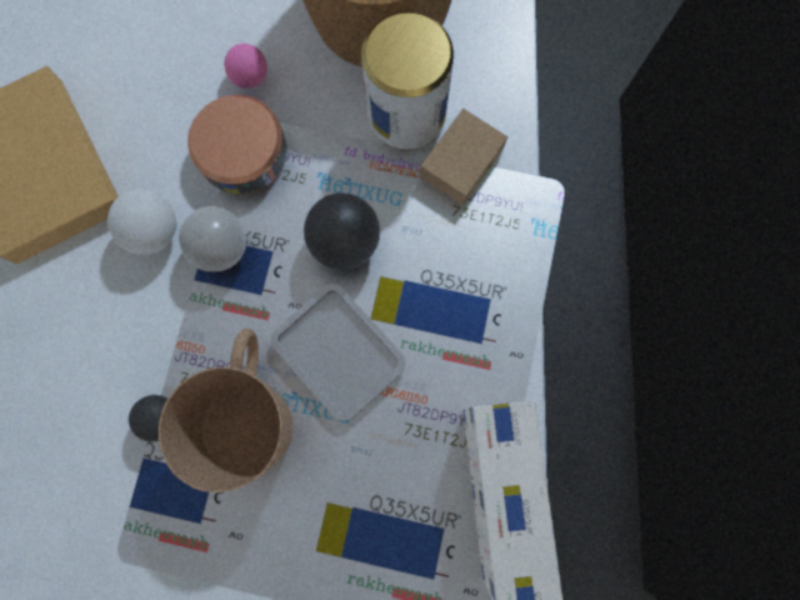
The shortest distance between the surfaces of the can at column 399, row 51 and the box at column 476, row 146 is 0.8 centimetres.
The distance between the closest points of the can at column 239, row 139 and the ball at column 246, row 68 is 1.5 centimetres.
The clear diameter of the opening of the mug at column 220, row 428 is 8.9 centimetres.
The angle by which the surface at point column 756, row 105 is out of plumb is 0°.
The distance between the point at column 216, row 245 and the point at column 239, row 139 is 10.4 centimetres.
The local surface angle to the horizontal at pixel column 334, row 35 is 84°.
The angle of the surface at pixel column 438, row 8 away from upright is 4°.
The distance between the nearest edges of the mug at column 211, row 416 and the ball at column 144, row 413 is 1.5 centimetres.
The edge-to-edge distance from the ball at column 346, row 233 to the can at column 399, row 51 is 6.7 centimetres.
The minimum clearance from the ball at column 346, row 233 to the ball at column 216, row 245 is 5.2 centimetres.
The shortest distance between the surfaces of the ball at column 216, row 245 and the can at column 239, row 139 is 2.3 centimetres.
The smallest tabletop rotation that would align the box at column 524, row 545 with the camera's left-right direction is 84°.
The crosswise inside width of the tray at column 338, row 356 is 6.8 centimetres.
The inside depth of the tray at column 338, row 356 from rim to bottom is 1.0 centimetres.
